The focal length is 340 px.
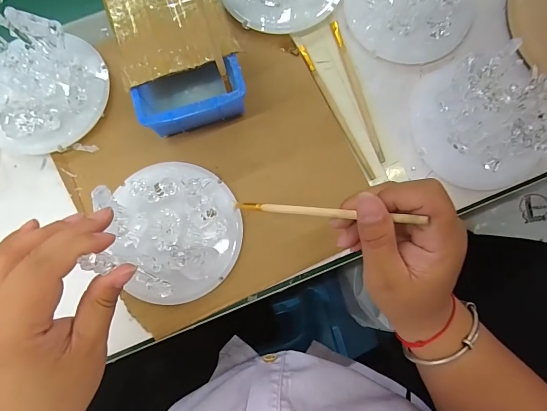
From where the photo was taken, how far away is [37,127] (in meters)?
0.324

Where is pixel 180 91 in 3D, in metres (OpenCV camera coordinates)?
(-0.089, -0.109, 0.328)

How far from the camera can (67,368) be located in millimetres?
189

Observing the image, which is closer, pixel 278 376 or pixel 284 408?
pixel 284 408

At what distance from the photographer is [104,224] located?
219mm

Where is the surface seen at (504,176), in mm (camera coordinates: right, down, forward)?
(226, -28, 335)

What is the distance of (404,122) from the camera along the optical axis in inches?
13.55

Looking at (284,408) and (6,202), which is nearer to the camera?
(284,408)

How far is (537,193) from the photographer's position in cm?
67.1

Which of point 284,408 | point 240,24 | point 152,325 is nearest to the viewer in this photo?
point 284,408

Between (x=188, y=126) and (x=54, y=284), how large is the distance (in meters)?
0.192

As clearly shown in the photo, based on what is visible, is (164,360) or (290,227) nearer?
(290,227)

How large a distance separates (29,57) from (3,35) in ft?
0.087

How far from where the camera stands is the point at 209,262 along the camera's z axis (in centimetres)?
31.4

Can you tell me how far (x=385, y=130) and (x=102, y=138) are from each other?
283mm

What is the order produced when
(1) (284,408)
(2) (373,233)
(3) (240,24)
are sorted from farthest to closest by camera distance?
1. (3) (240,24)
2. (1) (284,408)
3. (2) (373,233)

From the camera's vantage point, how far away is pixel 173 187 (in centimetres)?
32.1

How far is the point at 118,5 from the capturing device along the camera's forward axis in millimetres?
302

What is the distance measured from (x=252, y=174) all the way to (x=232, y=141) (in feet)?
0.128

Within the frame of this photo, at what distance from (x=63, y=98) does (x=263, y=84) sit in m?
0.195

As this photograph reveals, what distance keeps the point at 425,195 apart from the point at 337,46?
9.06 inches

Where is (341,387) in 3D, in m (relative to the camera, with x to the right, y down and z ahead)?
(0.057, 0.152, 0.286)

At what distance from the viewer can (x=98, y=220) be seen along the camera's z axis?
0.216m
